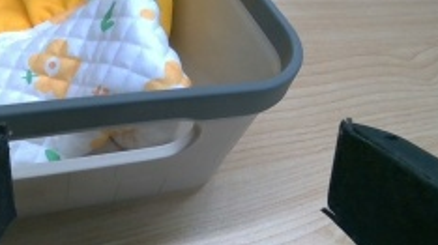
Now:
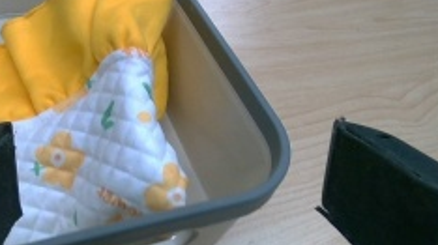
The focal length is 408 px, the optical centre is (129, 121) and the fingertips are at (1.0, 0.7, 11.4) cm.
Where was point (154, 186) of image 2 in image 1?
[154, 81]
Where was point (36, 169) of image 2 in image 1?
[28, 77]
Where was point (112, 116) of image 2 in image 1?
[113, 16]
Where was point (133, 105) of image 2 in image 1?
[136, 3]
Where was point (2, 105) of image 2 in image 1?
out of view
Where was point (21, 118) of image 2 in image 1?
[15, 30]
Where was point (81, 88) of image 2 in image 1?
[81, 0]
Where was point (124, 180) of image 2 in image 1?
[122, 77]
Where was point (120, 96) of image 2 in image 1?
out of view
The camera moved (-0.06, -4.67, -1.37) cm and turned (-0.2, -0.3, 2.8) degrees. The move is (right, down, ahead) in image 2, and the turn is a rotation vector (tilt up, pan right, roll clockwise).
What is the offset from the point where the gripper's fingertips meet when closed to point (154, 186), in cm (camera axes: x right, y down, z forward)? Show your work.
In image 1: (154, 81)
Lens distortion: small
With the camera's turn undone = (154, 81) rotated by (0.2, 0.3, -2.8) degrees = (154, 78)
Parallax in y = 78 - 186 = -108 px
Pixels from centre = 78 - 121 = -43 px
Depth = (focal length · move down - pixels from centre · move ahead) / parallax = (408 · (-4.67) - (-43) · (-1.37)) / (-108) = (-1905.36 - 58.91) / (-108) = -1964.27 / (-108) = 18.2 cm
Right of the camera = (x - centre x) · depth / focal length = (154 - 129) · 18.2 / 408 = 1.1 cm
Down from the camera = (y - centre y) · depth / focal length = (186 - 121) · 18.2 / 408 = 2.9 cm
Offset = (right, down, depth) - fingertips = (1.1, 2.9, 18.2) - (1.0, 0.7, 11.4) = (0.1, 2.2, 6.8) cm
Between the fingers? no
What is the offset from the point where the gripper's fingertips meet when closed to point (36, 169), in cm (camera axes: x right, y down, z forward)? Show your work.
In image 1: (28, 77)
Lens distortion: small
With the camera's turn undone = (28, 77) rotated by (0.2, 0.3, -2.8) degrees = (28, 81)
Parallax in y = 81 - 169 = -88 px
Pixels from centre = 81 - 121 = -40 px
Depth = (focal length · move down - pixels from centre · move ahead) / parallax = (408 · (-4.67) - (-40) · (-1.37)) / (-88) = (-1905.36 - 54.8) / (-88) = -1960.16 / (-88) = 22.3 cm
Right of the camera = (x - centre x) · depth / focal length = (36 - 129) · 22.3 / 408 = -5.1 cm
Down from the camera = (y - centre y) · depth / focal length = (169 - 121) · 22.3 / 408 = 2.6 cm
Offset = (right, down, depth) - fingertips = (-5.1, 2.6, 22.3) - (1.0, 0.7, 11.4) = (-6.1, 1.9, 10.9) cm
Between the fingers? no
